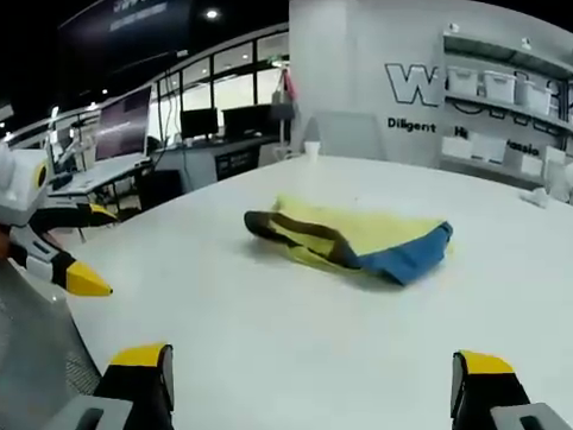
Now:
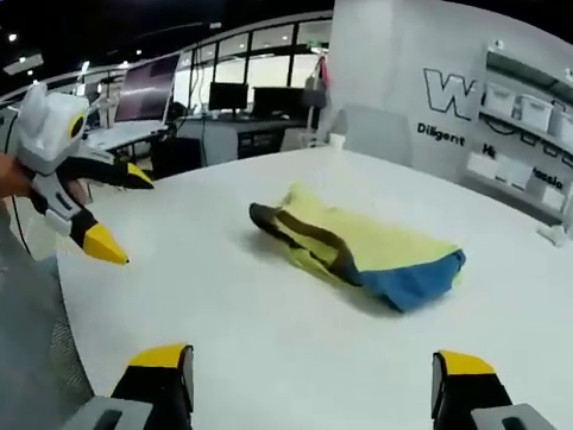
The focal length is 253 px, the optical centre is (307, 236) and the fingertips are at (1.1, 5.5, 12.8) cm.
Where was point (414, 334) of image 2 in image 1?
[417, 304]
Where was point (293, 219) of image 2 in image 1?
[287, 219]
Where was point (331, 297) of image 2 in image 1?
[333, 283]
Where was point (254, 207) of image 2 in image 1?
[250, 214]
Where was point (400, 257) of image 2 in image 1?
[391, 238]
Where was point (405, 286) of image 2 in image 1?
[402, 261]
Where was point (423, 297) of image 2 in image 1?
[420, 268]
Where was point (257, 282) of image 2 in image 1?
[262, 281]
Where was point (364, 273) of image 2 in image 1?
[362, 256]
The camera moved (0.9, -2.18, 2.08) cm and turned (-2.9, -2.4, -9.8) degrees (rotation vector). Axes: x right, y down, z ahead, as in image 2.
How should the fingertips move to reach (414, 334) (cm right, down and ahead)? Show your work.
Match in image 1: (417, 304)
Lens distortion: too large to triangulate
Depth ≈ 24.4 cm
Right of the camera ≈ 11.7 cm
Down from the camera ≈ 10.7 cm
Offset = (right, down, depth) - fingertips = (11.7, 10.7, 24.4) - (1.1, 5.5, 12.8) = (10.6, 5.2, 11.6) cm
If I closed now, would that point be between the fingertips? no
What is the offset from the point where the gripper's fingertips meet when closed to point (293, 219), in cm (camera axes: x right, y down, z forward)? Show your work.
Match in image 1: (287, 219)
Lens distortion: small
With the camera's turn undone = (287, 219) rotated by (2.9, 2.4, 9.8) degrees = (302, 204)
Shift in y = 204 - 219 = -15 px
Pixels from centre = 204 - 236 = -32 px
Depth = (focal length · move down - pixels from centre · move ahead) / shift = (253 · (-2.18) - (-32) · 2.08) / (-15) = (-551.54 - (-66.56)) / (-15) = -484.98 / (-15) = 32.3 cm
Right of the camera = (x - centre x) · depth / focal length = (293 - 307) · 32.3 / 253 = -1.8 cm
Down from the camera = (y - centre y) · depth / focal length = (219 - 236) · 32.3 / 253 = -2.2 cm
Offset = (right, down, depth) - fingertips = (-1.8, -2.2, 32.3) - (1.1, 5.5, 12.8) = (-2.9, -7.7, 19.5) cm
If I closed now, would that point be between the fingertips? no
